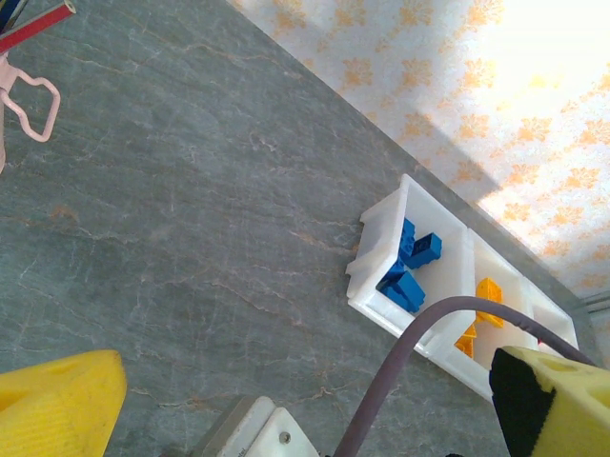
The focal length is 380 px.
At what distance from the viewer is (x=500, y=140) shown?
0.65m

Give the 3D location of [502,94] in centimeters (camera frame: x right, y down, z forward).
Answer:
(32.3, -21.5, 59.3)

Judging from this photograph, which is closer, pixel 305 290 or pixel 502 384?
pixel 502 384

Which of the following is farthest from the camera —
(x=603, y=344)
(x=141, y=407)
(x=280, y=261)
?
(x=603, y=344)

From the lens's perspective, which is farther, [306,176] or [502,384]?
[306,176]

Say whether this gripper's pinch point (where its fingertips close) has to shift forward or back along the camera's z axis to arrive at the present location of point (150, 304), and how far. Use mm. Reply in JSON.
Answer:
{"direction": "forward", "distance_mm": 205}

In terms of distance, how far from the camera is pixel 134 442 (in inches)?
9.94

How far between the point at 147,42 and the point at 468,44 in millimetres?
447

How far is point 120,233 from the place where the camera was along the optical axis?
0.31 metres

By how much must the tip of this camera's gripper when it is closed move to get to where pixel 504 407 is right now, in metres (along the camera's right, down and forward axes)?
(0.046, 0.006, -0.008)

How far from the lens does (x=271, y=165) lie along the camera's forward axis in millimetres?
452

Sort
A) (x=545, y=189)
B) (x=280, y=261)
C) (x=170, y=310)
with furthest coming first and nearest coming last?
(x=545, y=189)
(x=280, y=261)
(x=170, y=310)

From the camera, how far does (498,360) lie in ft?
0.29

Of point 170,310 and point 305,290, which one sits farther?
point 305,290

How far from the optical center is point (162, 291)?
12.17 inches

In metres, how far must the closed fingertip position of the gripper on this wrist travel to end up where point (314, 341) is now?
0.29

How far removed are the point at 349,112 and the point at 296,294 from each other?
14.06 inches

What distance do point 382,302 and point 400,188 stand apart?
5.58 inches

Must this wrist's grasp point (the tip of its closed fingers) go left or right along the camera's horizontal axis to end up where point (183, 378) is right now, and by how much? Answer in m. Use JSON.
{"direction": "left", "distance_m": 0.091}

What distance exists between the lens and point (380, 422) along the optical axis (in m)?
0.38

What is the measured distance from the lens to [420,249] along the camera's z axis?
495mm

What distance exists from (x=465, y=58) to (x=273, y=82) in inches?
11.69

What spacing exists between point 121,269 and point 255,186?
175 millimetres

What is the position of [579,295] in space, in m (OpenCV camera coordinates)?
(0.643, 0.152, 0.853)

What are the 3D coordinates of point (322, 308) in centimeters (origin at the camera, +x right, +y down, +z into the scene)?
(2.4, 8.4, 39.7)

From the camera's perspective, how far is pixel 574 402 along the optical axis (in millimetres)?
63

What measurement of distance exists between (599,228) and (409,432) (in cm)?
62.8
